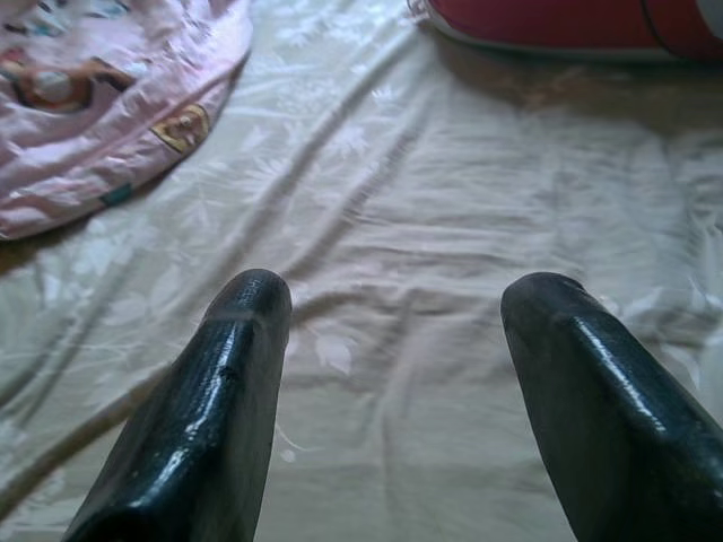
What depth does the camera see point (x=667, y=377) at?
around 6.3 centimeters

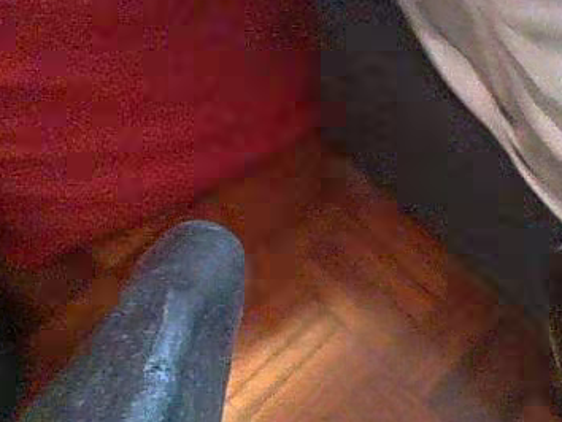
What depth does the camera see point (x=19, y=84) at?
around 45.2 centimeters

